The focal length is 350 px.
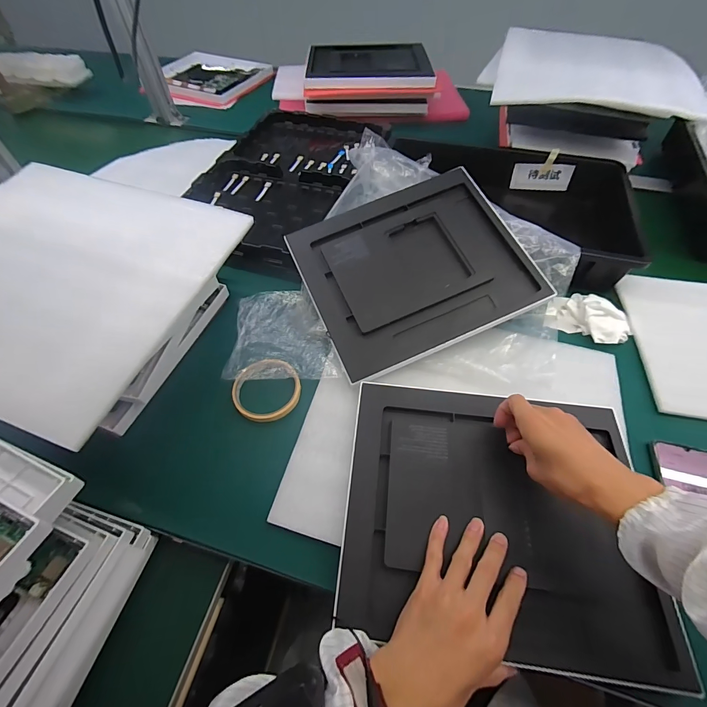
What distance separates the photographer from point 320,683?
24.8 centimetres

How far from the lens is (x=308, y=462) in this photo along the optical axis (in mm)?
407

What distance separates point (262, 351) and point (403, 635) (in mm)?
350

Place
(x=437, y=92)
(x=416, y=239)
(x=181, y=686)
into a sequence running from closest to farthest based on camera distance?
(x=181, y=686) → (x=416, y=239) → (x=437, y=92)

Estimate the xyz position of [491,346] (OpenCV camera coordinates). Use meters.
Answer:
(0.186, -0.009, 0.476)

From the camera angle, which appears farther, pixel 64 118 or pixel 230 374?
pixel 64 118

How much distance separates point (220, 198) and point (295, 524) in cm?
58.7

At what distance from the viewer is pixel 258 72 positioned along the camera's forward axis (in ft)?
3.352

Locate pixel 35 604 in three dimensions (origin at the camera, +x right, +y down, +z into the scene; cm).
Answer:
(-25.2, 19.9, 27.3)

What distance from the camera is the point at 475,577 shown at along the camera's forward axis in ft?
1.011

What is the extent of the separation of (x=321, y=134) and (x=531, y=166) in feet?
1.506

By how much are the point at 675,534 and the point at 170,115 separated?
3.866 feet

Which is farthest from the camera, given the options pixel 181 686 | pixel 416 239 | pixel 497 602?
pixel 416 239

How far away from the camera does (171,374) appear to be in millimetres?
467

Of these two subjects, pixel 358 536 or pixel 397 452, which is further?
pixel 397 452

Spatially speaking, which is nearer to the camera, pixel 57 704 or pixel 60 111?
pixel 57 704

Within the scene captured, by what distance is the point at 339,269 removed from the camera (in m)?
0.493

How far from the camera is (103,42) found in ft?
3.274

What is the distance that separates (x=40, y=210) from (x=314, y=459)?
1.723 feet

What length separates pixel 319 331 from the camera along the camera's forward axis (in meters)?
0.509

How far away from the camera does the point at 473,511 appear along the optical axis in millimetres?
363

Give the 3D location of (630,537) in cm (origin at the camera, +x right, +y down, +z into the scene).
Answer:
(20.0, 13.3, 26.0)

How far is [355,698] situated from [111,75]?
1.466 m
